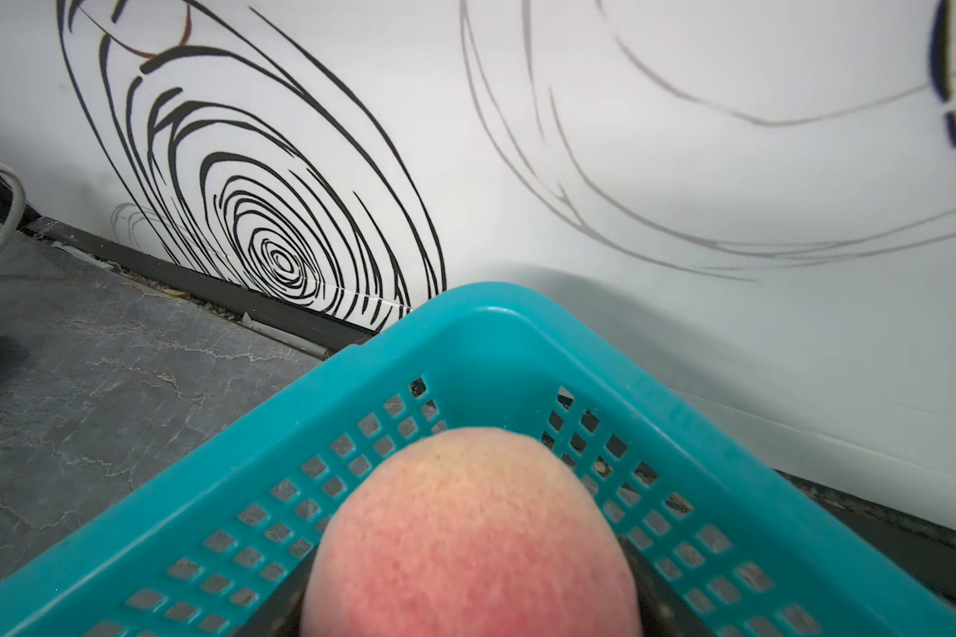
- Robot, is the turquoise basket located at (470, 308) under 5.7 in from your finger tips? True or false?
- True.
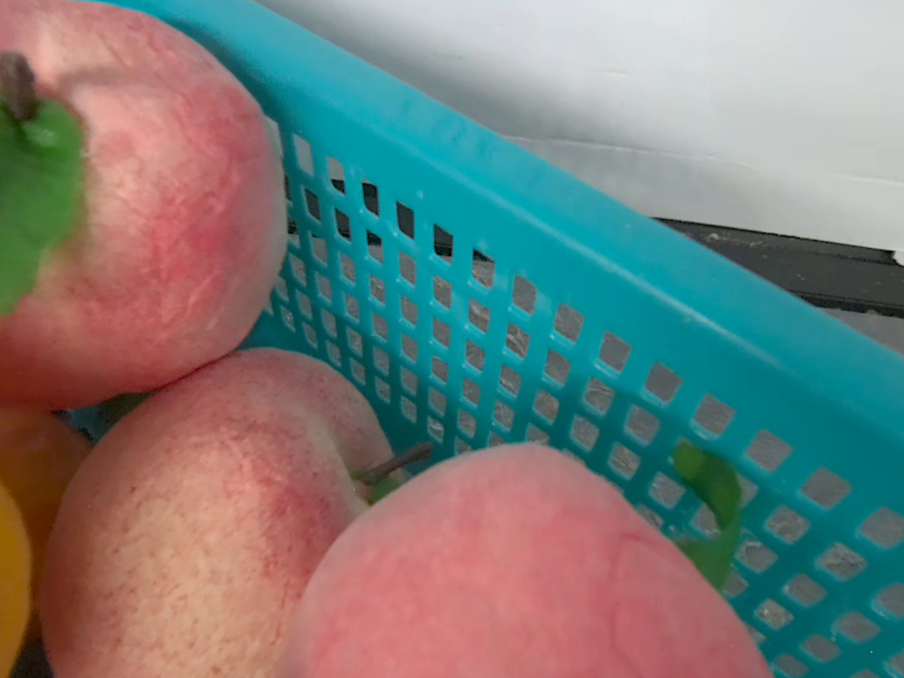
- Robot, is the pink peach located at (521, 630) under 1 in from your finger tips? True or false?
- False.
